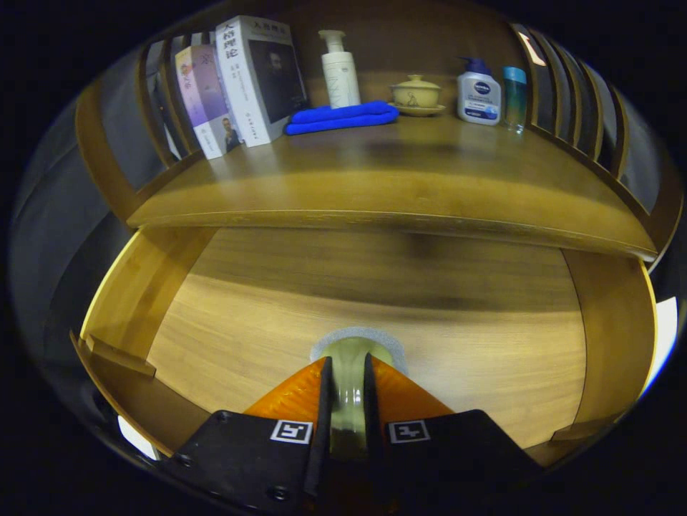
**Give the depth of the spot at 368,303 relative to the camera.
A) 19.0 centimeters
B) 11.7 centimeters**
A) 19.0 centimeters

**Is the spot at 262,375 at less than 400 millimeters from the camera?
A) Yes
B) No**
A) Yes

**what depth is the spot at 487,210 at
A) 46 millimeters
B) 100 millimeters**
B) 100 millimeters

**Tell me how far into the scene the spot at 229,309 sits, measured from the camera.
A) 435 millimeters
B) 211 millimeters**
B) 211 millimeters

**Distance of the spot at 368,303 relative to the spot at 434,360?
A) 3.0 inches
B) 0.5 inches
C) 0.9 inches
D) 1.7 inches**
A) 3.0 inches

